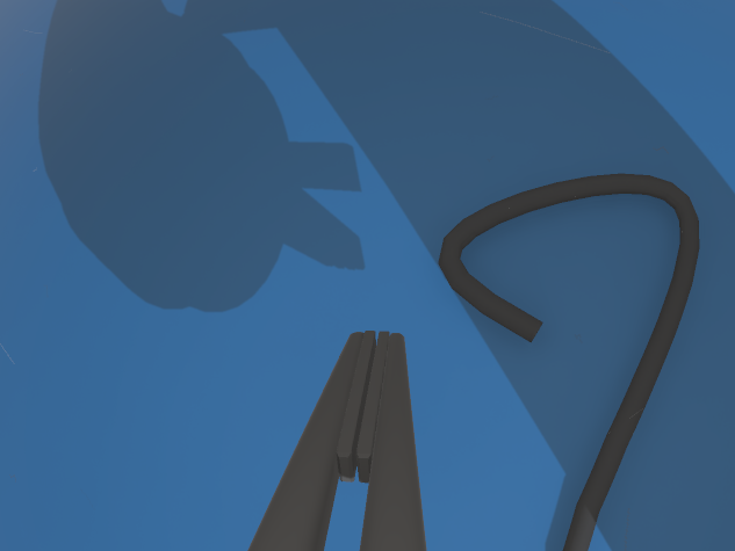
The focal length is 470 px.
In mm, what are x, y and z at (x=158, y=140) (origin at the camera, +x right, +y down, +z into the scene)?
(-85, -54, 172)

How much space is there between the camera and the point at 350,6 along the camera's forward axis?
0.580ft

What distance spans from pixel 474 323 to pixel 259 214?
2.95 inches

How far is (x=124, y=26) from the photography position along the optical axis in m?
0.221

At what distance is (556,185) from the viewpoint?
0.396ft

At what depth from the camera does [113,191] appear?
16.8cm

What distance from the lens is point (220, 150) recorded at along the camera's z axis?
0.528 ft

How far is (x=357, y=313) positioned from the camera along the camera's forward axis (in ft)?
0.416

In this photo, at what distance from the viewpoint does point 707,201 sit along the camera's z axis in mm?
114

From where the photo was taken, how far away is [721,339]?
0.100 meters

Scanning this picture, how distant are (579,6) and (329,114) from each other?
110mm

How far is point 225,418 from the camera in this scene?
125 millimetres

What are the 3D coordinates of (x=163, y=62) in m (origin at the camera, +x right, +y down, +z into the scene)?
(-0.099, -0.100, 0.194)

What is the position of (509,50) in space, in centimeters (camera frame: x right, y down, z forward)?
(4.9, -8.1, 15.0)

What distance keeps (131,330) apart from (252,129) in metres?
0.081
